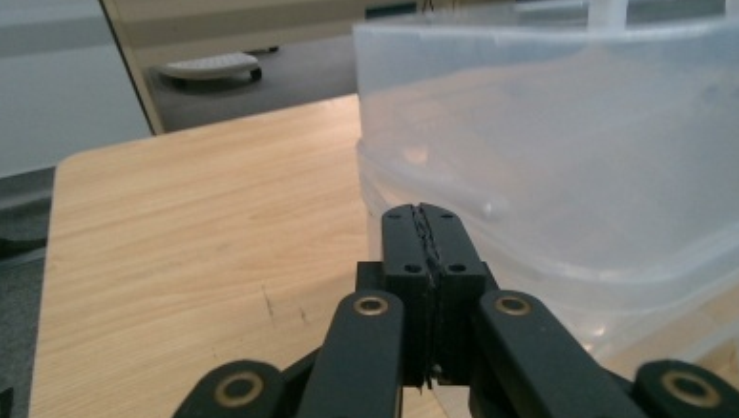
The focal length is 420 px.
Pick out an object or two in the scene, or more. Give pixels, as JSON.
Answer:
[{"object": "box", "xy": [579, 149]}]

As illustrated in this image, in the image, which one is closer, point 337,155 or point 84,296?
point 84,296

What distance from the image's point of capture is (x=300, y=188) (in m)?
0.408

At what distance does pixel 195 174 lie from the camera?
1.380 feet

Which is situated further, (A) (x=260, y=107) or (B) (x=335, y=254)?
(A) (x=260, y=107)

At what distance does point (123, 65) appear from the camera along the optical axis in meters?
1.226

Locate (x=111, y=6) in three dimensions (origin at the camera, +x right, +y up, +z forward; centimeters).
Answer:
(-71.4, 56.1, 115.4)

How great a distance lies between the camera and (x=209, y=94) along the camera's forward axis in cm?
182.6

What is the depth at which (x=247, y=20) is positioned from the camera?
133.1cm

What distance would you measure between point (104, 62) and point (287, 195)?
1128 mm

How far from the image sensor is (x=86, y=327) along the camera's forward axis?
0.950 feet

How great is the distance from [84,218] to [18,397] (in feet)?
2.429

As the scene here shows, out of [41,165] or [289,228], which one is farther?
[41,165]

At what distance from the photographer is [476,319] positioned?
7.4 centimetres

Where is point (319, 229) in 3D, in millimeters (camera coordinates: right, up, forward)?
(-43, -18, 364)

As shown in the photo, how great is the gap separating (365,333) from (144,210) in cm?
37.6

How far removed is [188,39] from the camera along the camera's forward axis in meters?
1.287

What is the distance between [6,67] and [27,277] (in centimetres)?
55.8
